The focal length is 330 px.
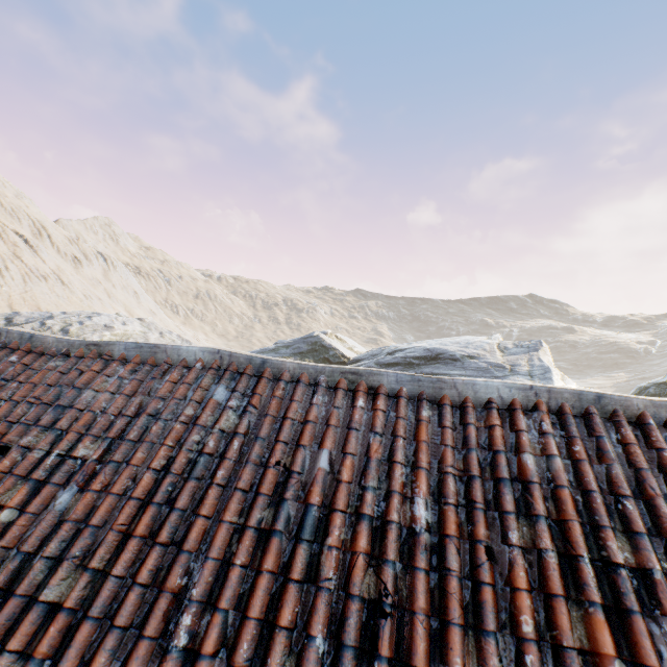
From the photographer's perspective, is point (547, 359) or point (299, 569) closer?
point (299, 569)

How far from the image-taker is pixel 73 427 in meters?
2.96

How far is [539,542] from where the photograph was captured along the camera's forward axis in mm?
2074

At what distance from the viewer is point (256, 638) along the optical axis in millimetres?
1866

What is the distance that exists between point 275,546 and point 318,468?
1.87ft

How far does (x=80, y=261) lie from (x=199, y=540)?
88207mm

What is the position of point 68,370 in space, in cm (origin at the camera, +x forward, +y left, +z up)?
(357, 284, -40)

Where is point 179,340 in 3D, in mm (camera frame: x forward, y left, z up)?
(31891, 14700, -648)

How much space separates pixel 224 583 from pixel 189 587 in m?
0.24

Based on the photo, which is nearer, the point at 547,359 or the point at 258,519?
the point at 258,519

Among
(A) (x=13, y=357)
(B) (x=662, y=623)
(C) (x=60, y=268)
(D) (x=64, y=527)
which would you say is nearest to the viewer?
(B) (x=662, y=623)

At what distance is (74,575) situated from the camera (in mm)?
2160

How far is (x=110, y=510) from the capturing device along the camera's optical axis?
243 cm

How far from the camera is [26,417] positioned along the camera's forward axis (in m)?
3.09

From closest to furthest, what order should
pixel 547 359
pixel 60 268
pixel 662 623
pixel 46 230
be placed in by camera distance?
pixel 662 623 → pixel 547 359 → pixel 60 268 → pixel 46 230

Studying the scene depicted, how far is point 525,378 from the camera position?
15.9m

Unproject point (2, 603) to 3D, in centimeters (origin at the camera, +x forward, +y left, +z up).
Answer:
(209, 207, -169)

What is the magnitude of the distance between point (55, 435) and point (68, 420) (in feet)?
0.49

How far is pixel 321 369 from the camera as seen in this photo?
3193 mm

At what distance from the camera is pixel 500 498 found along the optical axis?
2283 millimetres

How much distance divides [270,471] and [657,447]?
2.85 meters

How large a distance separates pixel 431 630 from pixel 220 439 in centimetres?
192

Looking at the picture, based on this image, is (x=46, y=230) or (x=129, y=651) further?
(x=46, y=230)
